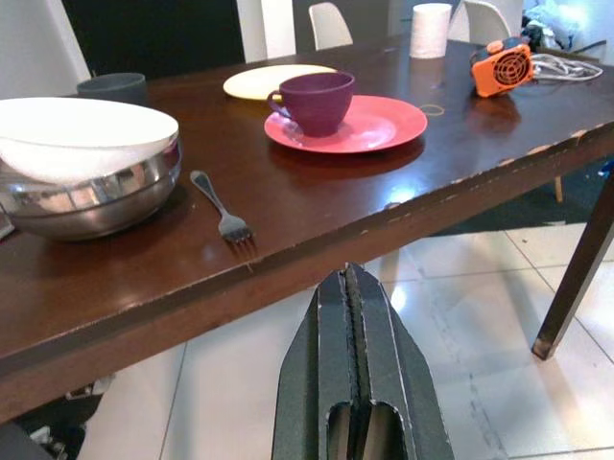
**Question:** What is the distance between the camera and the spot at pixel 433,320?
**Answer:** The camera is 44.4 inches from the spot at pixel 433,320.

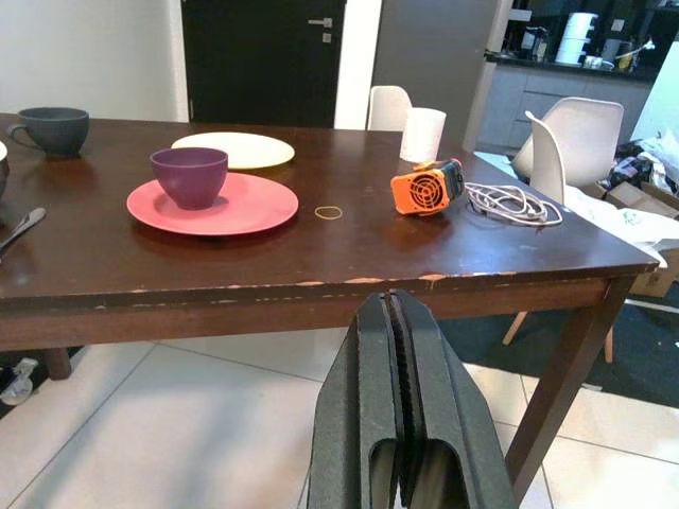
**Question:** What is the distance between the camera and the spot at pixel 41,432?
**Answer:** The camera is 39.1 inches from the spot at pixel 41,432.

